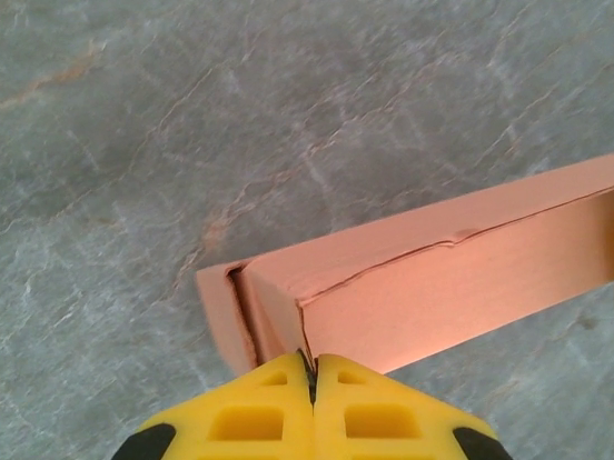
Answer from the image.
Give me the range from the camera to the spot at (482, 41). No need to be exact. 28 cm
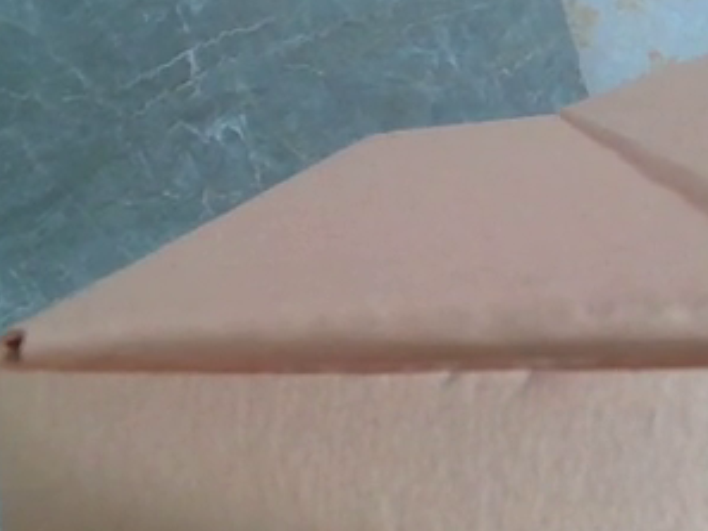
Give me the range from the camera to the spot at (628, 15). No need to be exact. 68 cm
